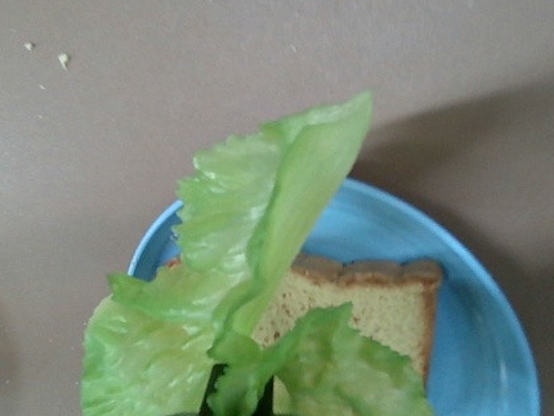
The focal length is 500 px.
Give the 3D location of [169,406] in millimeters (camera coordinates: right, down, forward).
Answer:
(-33, 60, 150)

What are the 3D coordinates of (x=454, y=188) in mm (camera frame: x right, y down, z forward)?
(75, -8, 210)

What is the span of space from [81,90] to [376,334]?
0.202 meters

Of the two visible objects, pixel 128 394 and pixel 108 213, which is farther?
pixel 108 213

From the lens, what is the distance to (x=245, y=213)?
14.1 cm

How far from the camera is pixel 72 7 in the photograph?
26.3cm

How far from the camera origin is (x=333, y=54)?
0.216 meters

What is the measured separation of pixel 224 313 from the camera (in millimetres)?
137

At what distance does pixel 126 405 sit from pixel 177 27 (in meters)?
0.173

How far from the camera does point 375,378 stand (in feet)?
0.493

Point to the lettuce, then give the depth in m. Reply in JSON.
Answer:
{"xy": [262, 277], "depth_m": 0.137}

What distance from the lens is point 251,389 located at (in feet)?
0.430

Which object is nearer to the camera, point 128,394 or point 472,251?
point 128,394

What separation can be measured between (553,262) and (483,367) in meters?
0.054

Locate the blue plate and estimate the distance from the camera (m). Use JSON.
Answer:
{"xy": [487, 380], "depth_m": 0.213}

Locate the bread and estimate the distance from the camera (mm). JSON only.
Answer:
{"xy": [371, 303], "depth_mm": 215}

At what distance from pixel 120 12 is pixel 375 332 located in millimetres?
200

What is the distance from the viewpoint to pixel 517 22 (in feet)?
0.608

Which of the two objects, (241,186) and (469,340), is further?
(469,340)

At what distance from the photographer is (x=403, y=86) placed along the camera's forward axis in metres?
0.208
